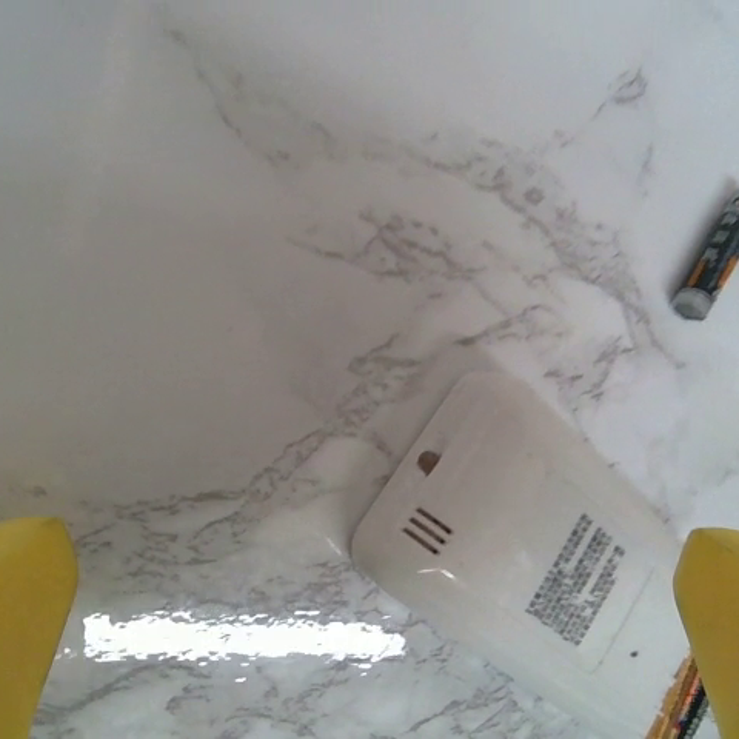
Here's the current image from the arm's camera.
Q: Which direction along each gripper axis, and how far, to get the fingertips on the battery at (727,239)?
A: 98mm right, 21mm up, 98mm forward
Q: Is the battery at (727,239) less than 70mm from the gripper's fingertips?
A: No
